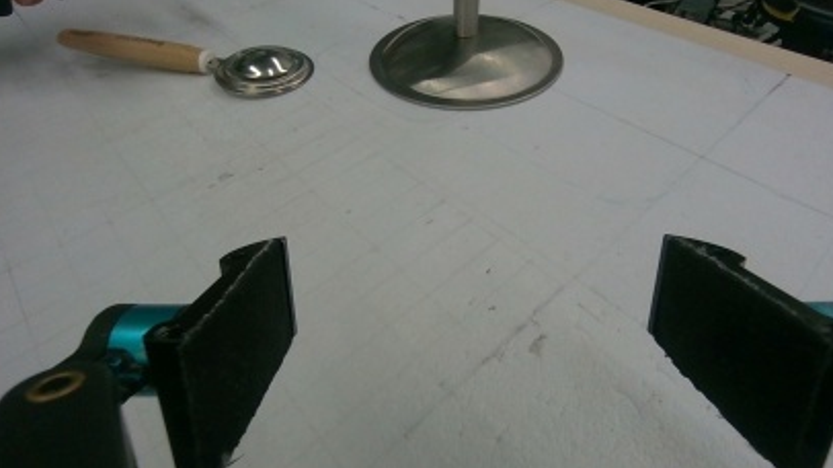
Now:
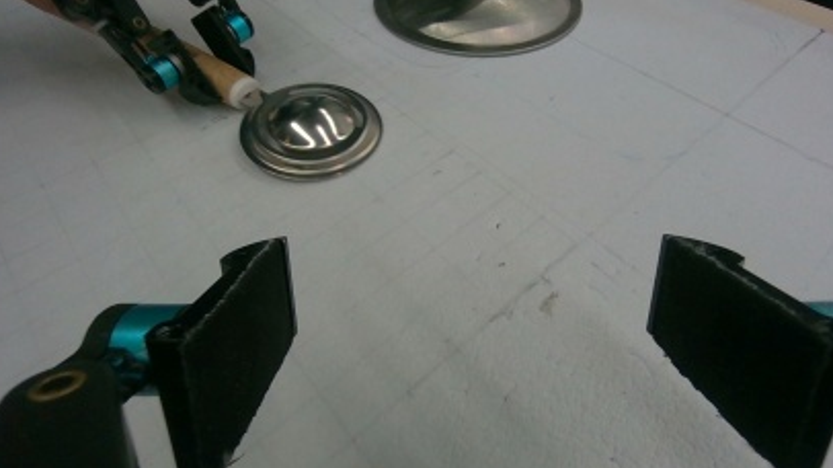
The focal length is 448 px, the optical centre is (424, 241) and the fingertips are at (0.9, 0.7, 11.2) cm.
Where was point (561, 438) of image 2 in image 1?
out of view
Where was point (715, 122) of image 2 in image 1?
[691, 164]
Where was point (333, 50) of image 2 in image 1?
[331, 108]
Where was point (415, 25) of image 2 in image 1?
[407, 83]
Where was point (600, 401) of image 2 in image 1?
[589, 439]
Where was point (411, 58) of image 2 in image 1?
[404, 113]
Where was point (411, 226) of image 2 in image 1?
[406, 274]
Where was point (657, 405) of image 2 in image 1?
[644, 441]
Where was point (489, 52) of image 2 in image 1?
[477, 105]
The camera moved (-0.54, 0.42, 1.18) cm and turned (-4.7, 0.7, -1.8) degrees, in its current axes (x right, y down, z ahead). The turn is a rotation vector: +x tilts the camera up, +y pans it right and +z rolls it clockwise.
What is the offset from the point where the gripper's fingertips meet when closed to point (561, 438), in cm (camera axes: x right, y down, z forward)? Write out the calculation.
Same point in image 1: out of view, so can't triangulate
Depth by eye ≈ 14.5 cm
Right of the camera = (x - centre x) × depth / focal length = (561 - 424) × 14.5 / 448 = 4.4 cm
Down from the camera = (y - centre y) × depth / focal length = (438 - 241) × 14.5 / 448 = 6.4 cm
Offset = (right, down, depth) - fingertips = (4.4, 6.4, 14.5) - (0.9, 0.7, 11.2) = (3.5, 5.7, 3.3) cm
Would closing now pinch that exact spot? no
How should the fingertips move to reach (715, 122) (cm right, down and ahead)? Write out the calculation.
Same point in image 1: (691, 164)
Lens distortion: small
Without the rotation = (691, 164) rotated by (4.7, -0.7, 1.8) degrees = (691, 135)
Shift in x = 691 - 715 = -24 px
Pixels from centre = 691 - 424 = 267 px
Depth = (focal length × move right - pixels from centre × move ahead) / shift = (448 × (-0.54) - 267 × 1.18) / (-24) = (-241.92 - 315.06) / (-24) = -556.98 / (-24) = 23.2 cm
Right of the camera ≈ 15.2 cm
Down from the camera ≈ -6.3 cm
Offset = (right, down, depth) - fingertips = (15.2, -6.3, 23.2) - (0.9, 0.7, 11.2) = (14.3, -7.0, 12.0) cm
Would closing now pinch that exact spot? no
